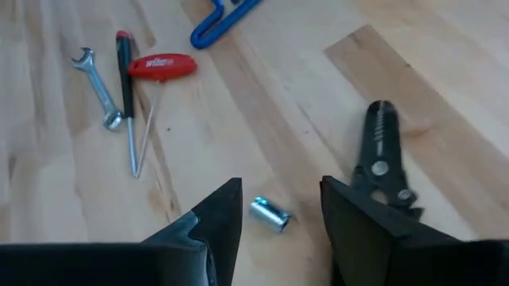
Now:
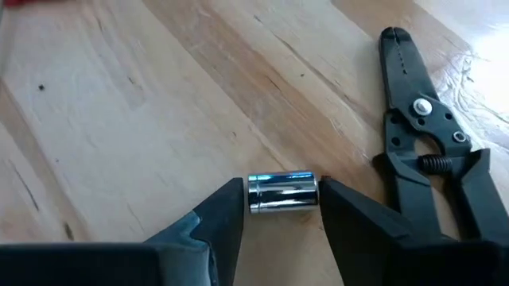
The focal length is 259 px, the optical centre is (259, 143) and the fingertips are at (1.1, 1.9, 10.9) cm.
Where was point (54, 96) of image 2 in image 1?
[173, 134]
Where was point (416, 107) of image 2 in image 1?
[374, 168]
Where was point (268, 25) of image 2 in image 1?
[293, 94]
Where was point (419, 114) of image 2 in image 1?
[375, 174]
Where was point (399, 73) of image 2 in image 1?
[373, 139]
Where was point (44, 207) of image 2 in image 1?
[164, 191]
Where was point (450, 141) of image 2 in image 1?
[396, 196]
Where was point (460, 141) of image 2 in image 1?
[403, 199]
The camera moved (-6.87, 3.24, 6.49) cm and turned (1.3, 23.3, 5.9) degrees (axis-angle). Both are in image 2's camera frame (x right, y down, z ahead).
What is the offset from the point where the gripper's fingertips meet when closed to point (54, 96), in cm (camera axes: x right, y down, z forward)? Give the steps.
In image 1: (173, 134)
Lens distortion: small
With the camera's turn undone = (173, 134) rotated by (-1.3, -23.3, -5.9) degrees = (28, 156)
Shift in y = 156 - 96 = 60 px
Pixels from centre = 156 - 143 = 13 px
Depth = (focal length * move down - pixels from centre * move ahead) / shift = (259 * 3.24 - 13 * 6.49) / 60 = (839.16 - 84.37) / 60 = 754.79 / 60 = 12.6 cm
Right of the camera = (x - centre x) * depth / focal length = (54 - 259) * 12.6 / 259 = -10.0 cm
Down from the camera = (y - centre y) * depth / focal length = (96 - 143) * 12.6 / 259 = -2.3 cm
Offset = (right, down, depth) - fingertips = (-10.0, -2.3, 12.6) - (1.1, 1.9, 10.9) = (-11.1, -4.2, 1.7) cm
Between the fingers? no
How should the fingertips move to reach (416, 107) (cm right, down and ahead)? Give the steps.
In image 1: (374, 168)
Lens distortion: small
With the camera's turn undone = (374, 168) rotated by (-1.3, -23.3, -5.9) degrees = (264, 166)
Shift in x = 264 - 416 = -152 px
Pixels from centre = 264 - 259 = 5 px
Depth = (focal length * move right - pixels from centre * move ahead) / shift = (259 * (-6.87) - 5 * 6.49) / (-152) = (-1779.33 - 32.45) / (-152) = -1811.78 / (-152) = 11.9 cm
Right of the camera = (x - centre x) * depth / focal length = (416 - 259) * 11.9 / 259 = 7.2 cm
Down from the camera = (y - centre y) * depth / focal length = (107 - 143) * 11.9 / 259 = -1.7 cm
Offset = (right, down, depth) - fingertips = (7.2, -1.7, 11.9) - (1.1, 1.9, 10.9) = (6.1, -3.6, 1.0) cm
Between the fingers? no
